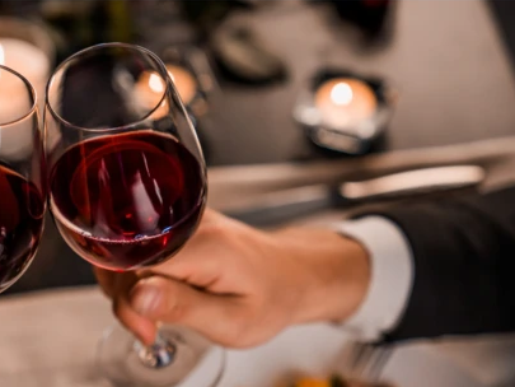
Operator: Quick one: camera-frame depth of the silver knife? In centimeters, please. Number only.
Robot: 86.8
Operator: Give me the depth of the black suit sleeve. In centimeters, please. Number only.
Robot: 83.4
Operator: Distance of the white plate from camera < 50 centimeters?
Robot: no
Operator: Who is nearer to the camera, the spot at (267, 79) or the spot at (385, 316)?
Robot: spot at (385, 316)
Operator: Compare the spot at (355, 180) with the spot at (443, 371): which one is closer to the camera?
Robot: spot at (443, 371)
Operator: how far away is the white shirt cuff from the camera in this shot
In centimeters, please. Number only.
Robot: 80.7
